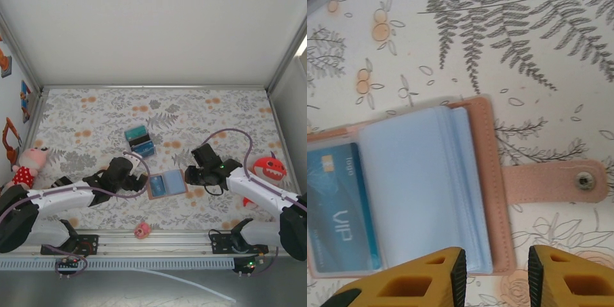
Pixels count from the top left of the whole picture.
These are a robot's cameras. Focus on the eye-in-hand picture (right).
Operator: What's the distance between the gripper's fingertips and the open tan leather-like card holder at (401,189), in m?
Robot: 0.094
